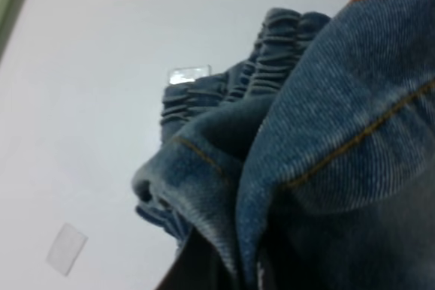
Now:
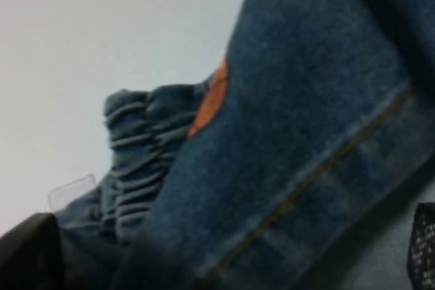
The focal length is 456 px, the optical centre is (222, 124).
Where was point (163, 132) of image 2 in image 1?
[303, 40]
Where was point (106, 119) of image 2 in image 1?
[268, 20]
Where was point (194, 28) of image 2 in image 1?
out of view
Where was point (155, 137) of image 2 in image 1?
[296, 42]
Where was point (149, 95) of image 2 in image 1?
[301, 15]
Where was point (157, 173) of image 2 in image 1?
[287, 66]
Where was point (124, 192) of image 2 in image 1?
[259, 72]
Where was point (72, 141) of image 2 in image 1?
[199, 37]
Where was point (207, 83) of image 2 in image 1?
[341, 18]
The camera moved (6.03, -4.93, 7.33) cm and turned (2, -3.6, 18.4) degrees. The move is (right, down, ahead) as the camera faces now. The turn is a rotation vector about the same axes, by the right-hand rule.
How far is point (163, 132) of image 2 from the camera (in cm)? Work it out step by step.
Match in image 1: (303, 40)
Lens distortion: small
Corrected for the turn = (303, 40) rotated by (-2, 3.6, -18.4) degrees = (303, 29)
Disparity in x = 303 − 163 = 140 px
Pixels from centre = 303 − 222 = 81 px
Depth = (focal length × move right − pixels from centre × move ahead) / disparity = (456 × 6.03 − 81 × 7.33) / 140 = (2749.68 − 593.73) / 140 = 2155.95 / 140 = 15.4 cm
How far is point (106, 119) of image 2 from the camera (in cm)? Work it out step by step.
Match in image 1: (268, 20)
Lens distortion: small
Corrected for the turn = (268, 20) rotated by (-2, 3.6, -18.4) degrees = (263, 22)
Disparity in x = 263 − 106 = 157 px
Pixels from centre = 263 − 222 = 41 px
Depth = (focal length × move right − pixels from centre × move ahead) / disparity = (456 × 6.03 − 41 × 7.33) / 157 = (2749.68 − 300.53) / 157 = 2449.15 / 157 = 15.6 cm
